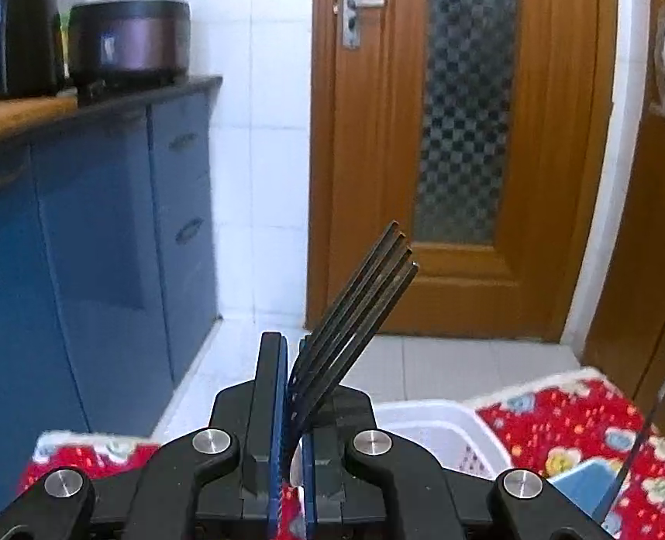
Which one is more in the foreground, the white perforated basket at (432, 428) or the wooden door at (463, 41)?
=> the white perforated basket
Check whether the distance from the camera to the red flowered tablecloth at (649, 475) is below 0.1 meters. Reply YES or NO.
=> NO
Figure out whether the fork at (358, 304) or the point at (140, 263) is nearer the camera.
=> the fork at (358, 304)
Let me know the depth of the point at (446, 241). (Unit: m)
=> 1.380 meters
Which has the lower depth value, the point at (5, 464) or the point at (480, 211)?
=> the point at (5, 464)
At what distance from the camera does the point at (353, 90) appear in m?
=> 1.196 meters
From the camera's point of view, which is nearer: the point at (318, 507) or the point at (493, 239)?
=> the point at (318, 507)
